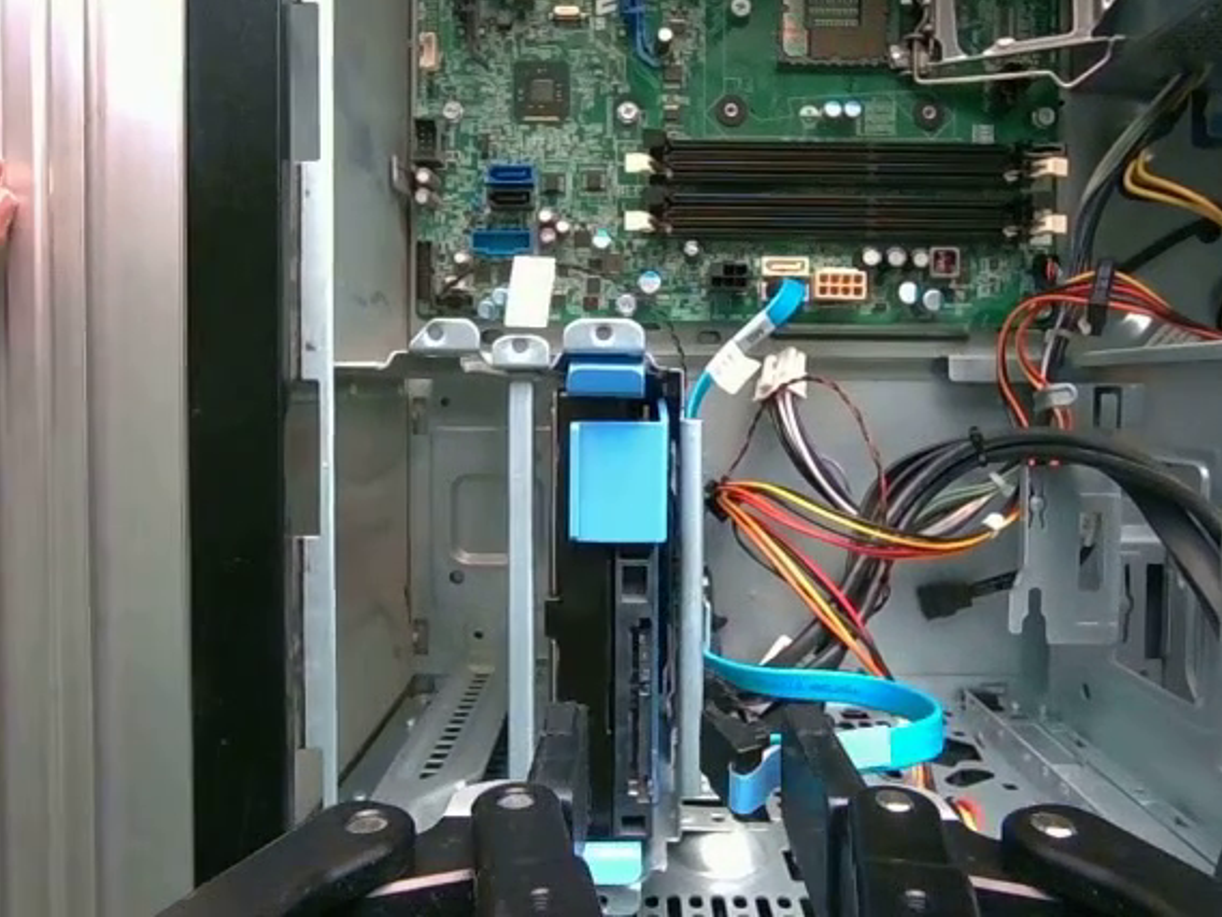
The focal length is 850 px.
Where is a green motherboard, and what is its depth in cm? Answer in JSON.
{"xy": [706, 22], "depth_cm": 32.0}
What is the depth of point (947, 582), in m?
0.34
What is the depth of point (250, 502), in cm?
16.7
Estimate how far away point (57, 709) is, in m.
0.34
